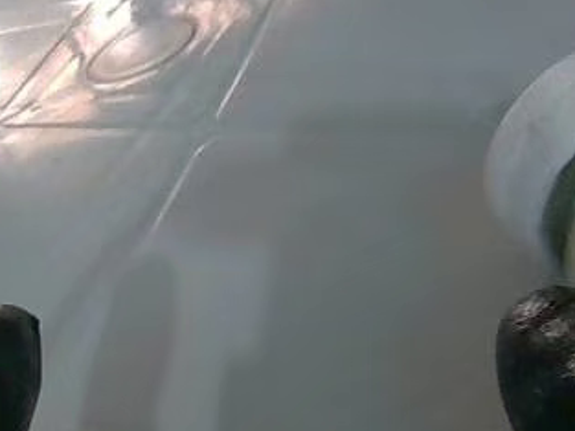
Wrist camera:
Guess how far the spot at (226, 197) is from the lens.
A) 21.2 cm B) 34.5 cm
A
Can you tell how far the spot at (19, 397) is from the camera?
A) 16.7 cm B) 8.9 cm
B
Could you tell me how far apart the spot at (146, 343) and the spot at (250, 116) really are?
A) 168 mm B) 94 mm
B
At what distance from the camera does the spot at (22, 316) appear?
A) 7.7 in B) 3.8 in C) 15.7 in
B
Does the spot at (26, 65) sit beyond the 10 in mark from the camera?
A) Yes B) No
A
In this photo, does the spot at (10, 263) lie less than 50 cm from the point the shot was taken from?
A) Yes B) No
A
